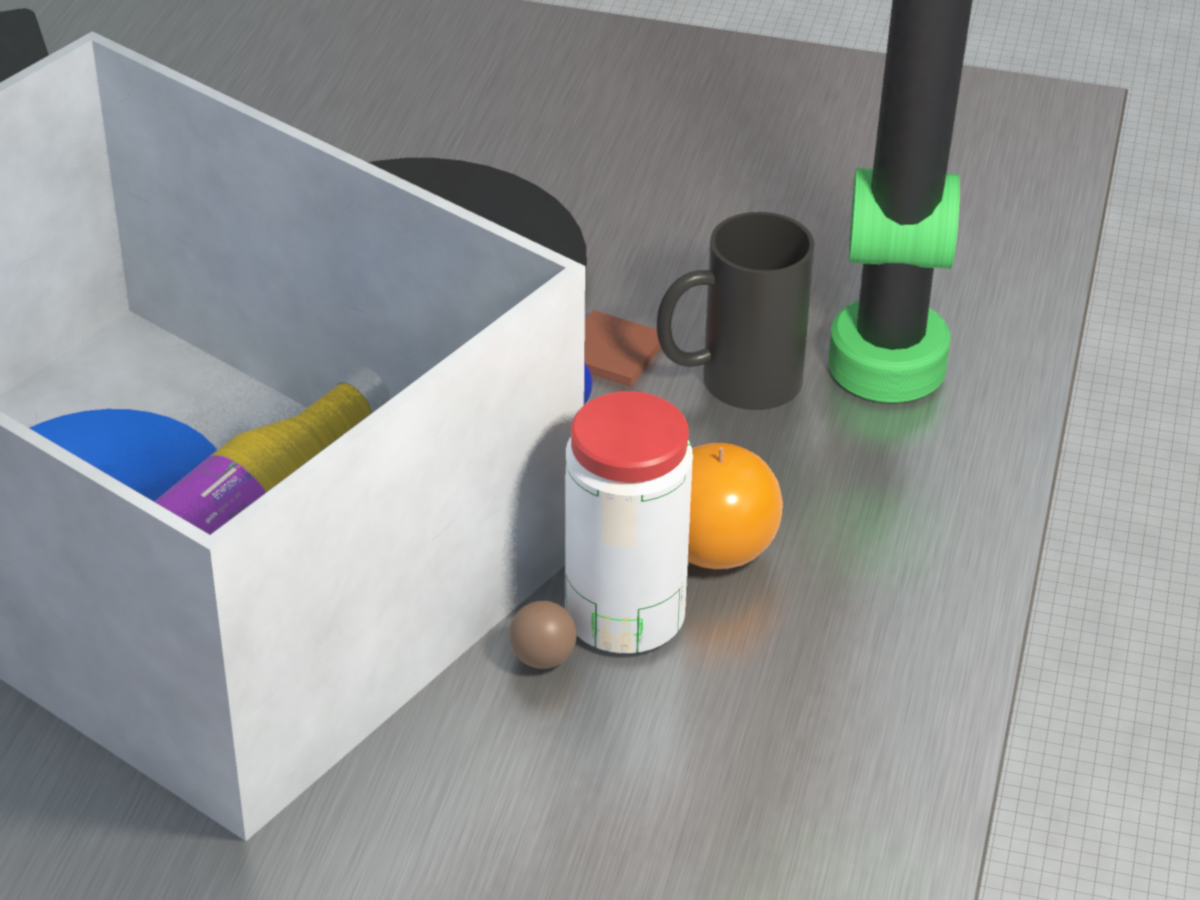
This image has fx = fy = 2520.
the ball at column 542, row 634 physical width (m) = 0.04
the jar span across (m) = 0.07
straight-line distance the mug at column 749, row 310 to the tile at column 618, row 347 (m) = 0.12
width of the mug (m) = 0.10
